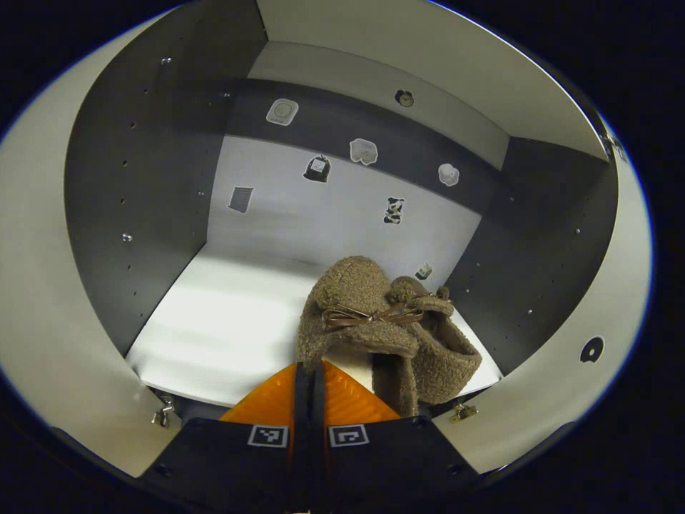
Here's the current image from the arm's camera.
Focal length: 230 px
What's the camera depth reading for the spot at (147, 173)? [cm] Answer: 12.4
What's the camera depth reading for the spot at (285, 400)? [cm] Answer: 8.3
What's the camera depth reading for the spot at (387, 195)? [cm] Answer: 36.4
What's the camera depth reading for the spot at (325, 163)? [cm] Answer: 31.7
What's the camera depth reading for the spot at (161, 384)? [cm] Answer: 12.2
